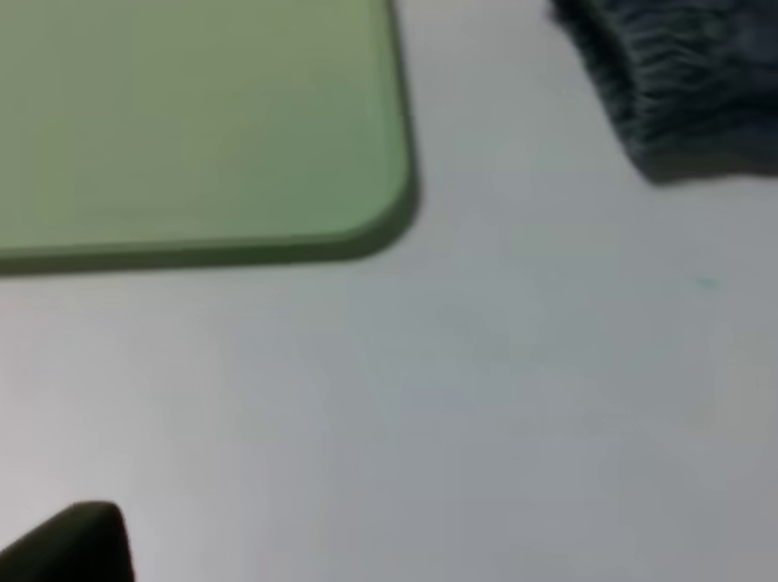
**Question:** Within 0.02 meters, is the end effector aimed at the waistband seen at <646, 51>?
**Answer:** no

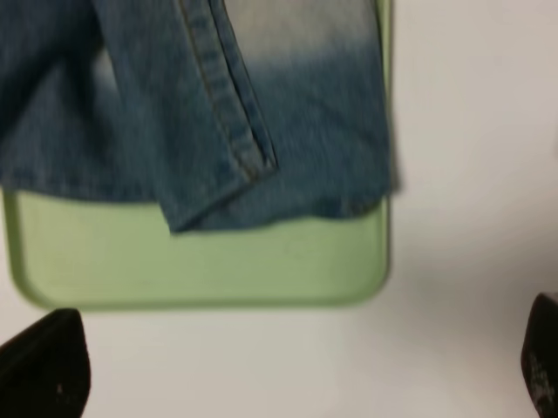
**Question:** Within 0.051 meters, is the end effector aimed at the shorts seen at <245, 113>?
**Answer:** yes

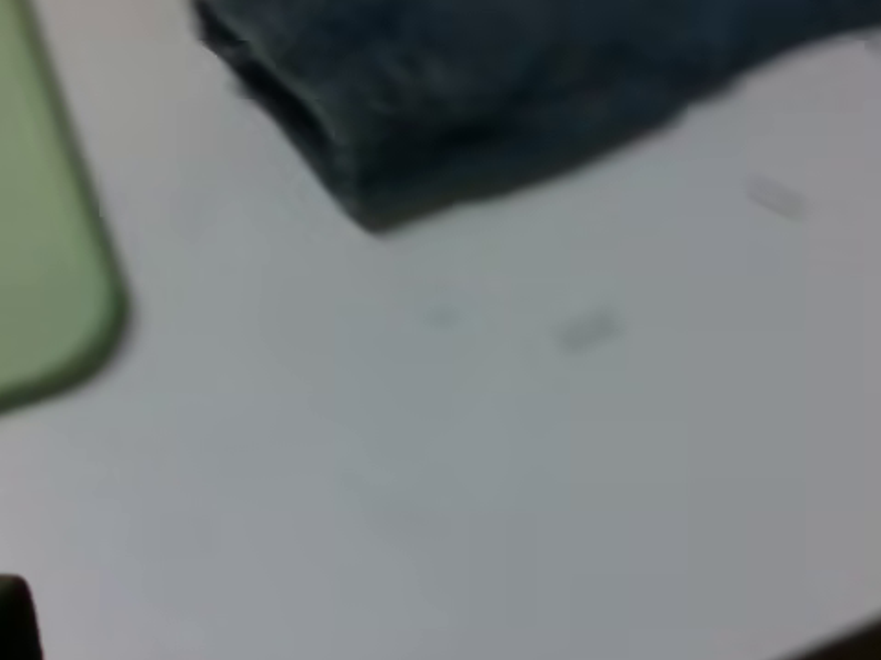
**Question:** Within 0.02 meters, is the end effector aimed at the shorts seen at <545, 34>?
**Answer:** no

